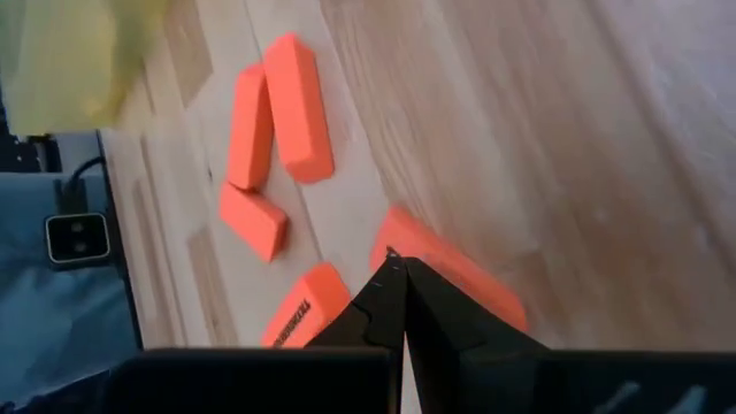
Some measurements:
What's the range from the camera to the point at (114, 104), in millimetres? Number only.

323

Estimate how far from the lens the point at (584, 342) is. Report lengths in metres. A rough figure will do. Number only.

0.09

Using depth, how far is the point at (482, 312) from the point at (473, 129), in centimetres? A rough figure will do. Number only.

6

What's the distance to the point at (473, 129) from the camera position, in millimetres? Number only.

110

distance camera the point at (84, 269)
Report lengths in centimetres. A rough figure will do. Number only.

34

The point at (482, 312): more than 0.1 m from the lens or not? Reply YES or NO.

NO

